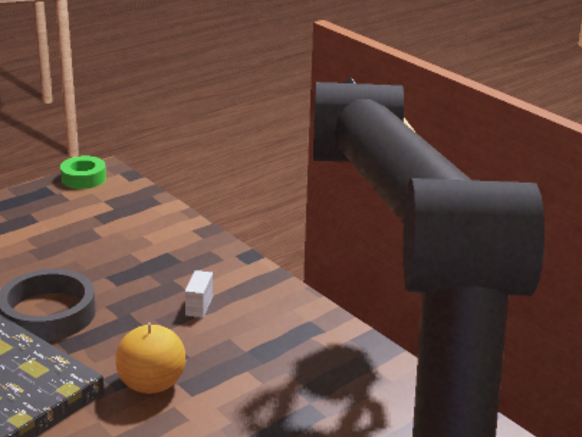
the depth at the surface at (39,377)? 0.947 m.
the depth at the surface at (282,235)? 2.428 m.
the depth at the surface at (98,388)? 0.952 m.
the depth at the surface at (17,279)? 1.079 m.
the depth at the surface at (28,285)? 1.086 m.
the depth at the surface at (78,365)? 0.963 m.
